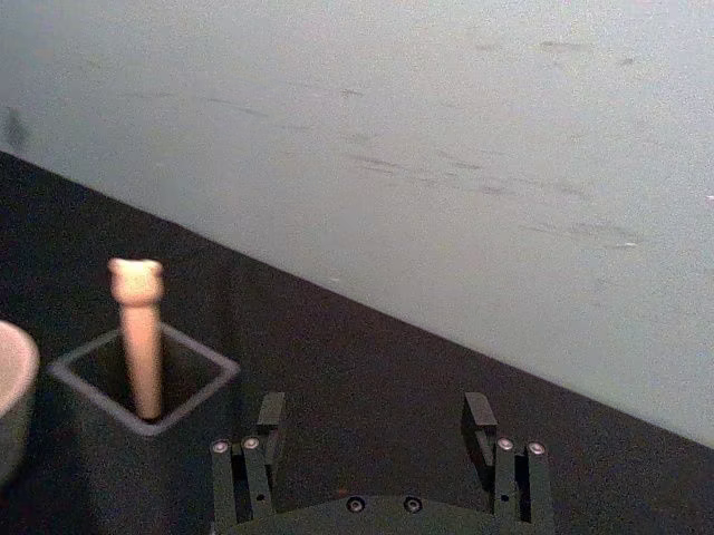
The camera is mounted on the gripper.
the point at column 140, row 336 or pixel column 147, row 459 nearer to camera
Answer:
pixel column 147, row 459
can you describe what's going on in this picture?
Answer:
a dark open gripper is at the bottom of the view, over a black surface that meets a scuffed pale grey wall. on the left, a light wooden-looking stick with a shaped top stands in a dark square container. part of a pale, rounded object, maybe a bowl or cup, is cut off at the left edge.
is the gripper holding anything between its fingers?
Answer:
no, it's empty
Let me know whether pixel column 558, row 511 is farther from the camera than 140 mm. Reply YES or NO.
Answer:
YES
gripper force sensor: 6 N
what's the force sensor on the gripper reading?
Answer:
the gripper force sensor reads 6 N.
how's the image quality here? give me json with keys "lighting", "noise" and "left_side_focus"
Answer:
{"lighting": "dim", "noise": "grainy", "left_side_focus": "blurry"}
What's the range from the camera to pixel column 623, row 433 in mm?
Answer:
379
I want to know how far pixel column 503, row 42 is from the camera. Answer in mm.
Answer:
350
